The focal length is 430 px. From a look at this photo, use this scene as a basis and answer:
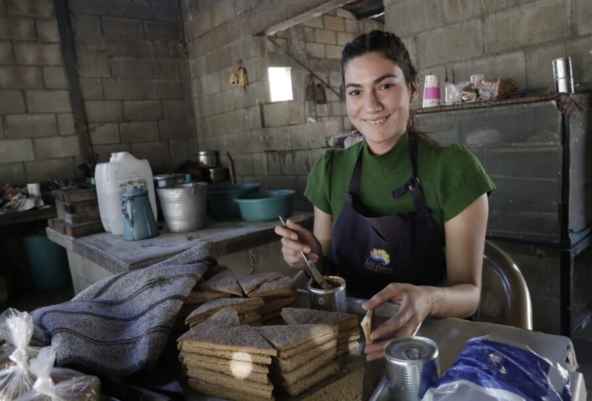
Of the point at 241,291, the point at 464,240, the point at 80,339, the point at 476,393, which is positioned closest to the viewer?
the point at 476,393

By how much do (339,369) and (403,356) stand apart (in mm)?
210

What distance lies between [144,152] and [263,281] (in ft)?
17.4

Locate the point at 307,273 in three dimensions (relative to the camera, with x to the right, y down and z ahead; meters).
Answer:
(0.05, 0.28, 1.67)

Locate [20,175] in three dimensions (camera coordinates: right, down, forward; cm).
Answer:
(-333, -30, 520)

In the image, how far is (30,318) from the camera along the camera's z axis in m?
0.93

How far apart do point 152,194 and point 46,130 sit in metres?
3.16

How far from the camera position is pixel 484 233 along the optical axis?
5.06 feet

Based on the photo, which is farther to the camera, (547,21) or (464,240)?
(547,21)

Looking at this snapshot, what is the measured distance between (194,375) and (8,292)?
511 centimetres

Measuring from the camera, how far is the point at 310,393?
2.80 ft

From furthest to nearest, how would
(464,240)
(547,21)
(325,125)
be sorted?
(325,125) > (547,21) > (464,240)

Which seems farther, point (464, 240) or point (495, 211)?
point (495, 211)

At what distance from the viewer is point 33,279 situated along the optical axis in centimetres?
516

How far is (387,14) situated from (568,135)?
5.80ft

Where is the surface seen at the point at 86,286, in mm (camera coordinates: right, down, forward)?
(-1521, 623, 3125)

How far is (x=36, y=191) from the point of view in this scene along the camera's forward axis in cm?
489

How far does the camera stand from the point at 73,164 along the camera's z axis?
5.56 metres

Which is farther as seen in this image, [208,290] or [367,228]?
[367,228]

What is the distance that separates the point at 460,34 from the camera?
314 centimetres

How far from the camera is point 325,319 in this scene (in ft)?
3.30

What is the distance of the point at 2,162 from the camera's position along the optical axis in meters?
5.08

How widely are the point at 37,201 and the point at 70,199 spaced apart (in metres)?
2.11
